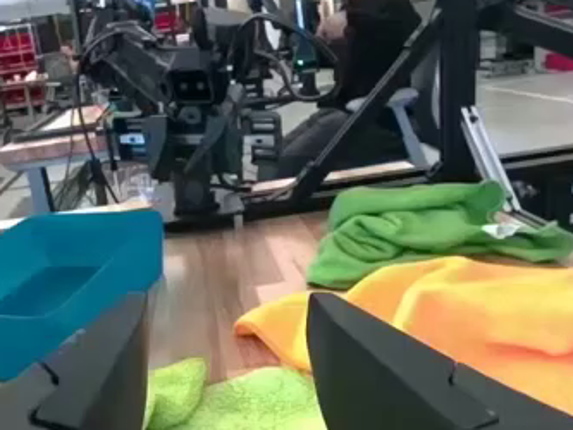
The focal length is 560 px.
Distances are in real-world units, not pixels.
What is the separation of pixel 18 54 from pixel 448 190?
14.135 feet

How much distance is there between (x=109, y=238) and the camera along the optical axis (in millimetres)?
624

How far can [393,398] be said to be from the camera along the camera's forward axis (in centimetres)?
7.6

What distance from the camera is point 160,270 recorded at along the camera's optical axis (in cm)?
60.3

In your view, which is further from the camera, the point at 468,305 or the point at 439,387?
the point at 468,305

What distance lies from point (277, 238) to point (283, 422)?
35.4 centimetres

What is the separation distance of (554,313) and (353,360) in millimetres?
400

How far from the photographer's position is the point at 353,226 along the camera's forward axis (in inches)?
23.93

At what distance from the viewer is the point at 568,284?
48.5 cm

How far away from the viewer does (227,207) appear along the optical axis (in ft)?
2.454

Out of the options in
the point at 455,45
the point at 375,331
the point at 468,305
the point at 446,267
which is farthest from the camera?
the point at 455,45

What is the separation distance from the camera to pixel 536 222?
65.4 centimetres

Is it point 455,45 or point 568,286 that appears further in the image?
point 455,45

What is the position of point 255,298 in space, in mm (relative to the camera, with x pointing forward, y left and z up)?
(542, 32, -81)

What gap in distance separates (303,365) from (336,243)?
197 millimetres

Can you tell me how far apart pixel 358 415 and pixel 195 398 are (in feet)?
1.033

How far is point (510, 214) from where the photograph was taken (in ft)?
2.256

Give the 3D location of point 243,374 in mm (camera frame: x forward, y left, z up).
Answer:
(424, 34, -121)

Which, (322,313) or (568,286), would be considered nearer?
(322,313)

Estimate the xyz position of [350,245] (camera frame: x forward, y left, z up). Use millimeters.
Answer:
(594, -62, -31)

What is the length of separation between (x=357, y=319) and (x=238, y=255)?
1.838 feet

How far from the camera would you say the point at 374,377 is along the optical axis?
8.0 centimetres

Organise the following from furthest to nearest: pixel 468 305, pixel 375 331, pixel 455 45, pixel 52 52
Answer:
1. pixel 52 52
2. pixel 455 45
3. pixel 468 305
4. pixel 375 331
